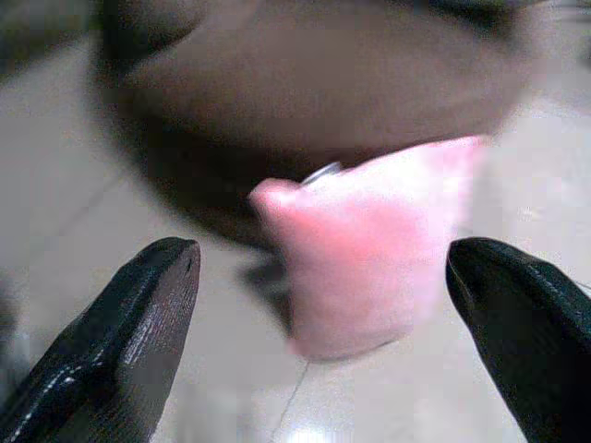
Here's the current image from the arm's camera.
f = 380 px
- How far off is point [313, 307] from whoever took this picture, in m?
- Around 0.533 m.
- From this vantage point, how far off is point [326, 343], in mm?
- Estimated at 608 mm.
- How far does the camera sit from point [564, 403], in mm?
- I'd say 65 mm.
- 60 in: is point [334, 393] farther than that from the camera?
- No.
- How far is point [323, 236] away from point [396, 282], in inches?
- Somewhere around 5.3 in.
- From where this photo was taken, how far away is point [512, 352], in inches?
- Roughly 3.0 in.
